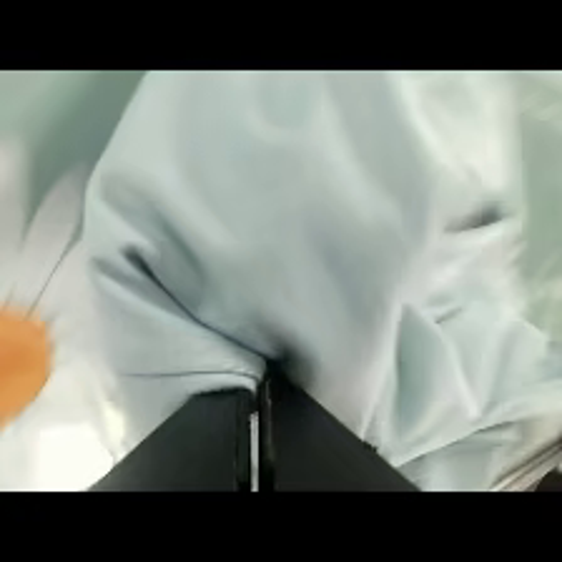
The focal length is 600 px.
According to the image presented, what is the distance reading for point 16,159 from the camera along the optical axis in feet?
0.559

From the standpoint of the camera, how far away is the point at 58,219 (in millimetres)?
188

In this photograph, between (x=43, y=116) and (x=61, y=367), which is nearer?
(x=43, y=116)

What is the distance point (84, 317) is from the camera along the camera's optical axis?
208mm

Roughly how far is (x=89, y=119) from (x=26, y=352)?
0.079 m

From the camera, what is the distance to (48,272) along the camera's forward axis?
19.4cm

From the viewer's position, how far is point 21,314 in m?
0.193

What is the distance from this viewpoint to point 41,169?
177 millimetres

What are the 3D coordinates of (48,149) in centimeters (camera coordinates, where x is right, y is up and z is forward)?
(-6.2, 4.1, 17.5)

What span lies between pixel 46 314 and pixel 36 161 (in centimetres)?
5.2

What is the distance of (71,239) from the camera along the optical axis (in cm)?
19.4

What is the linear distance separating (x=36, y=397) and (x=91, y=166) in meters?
0.082

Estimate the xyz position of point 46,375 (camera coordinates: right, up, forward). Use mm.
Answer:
(-74, -29, 207)

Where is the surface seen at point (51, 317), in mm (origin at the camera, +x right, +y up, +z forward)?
(-70, -9, 200)

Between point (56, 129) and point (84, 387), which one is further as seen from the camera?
point (84, 387)

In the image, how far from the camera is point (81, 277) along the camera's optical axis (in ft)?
0.663

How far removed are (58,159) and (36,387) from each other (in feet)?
0.259

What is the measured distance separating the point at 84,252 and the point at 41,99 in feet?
0.170

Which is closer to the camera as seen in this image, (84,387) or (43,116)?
(43,116)

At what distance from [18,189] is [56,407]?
80 mm

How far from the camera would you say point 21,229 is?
0.181m
